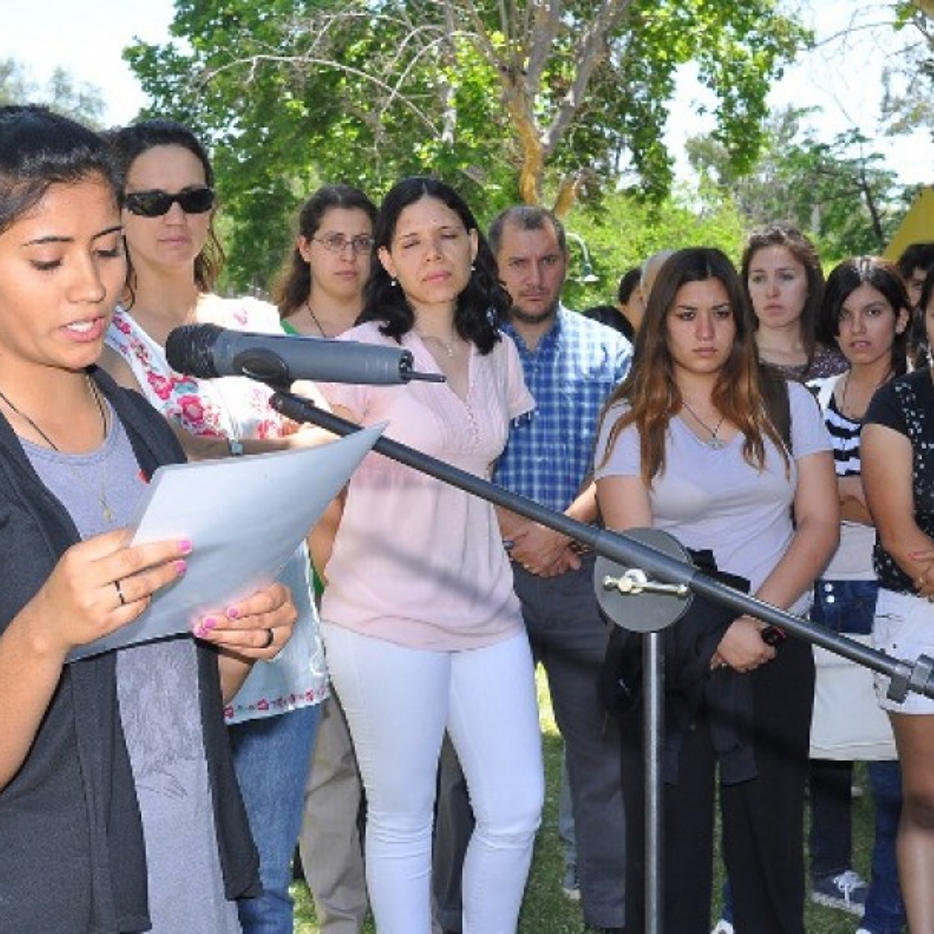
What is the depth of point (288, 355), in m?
2.441
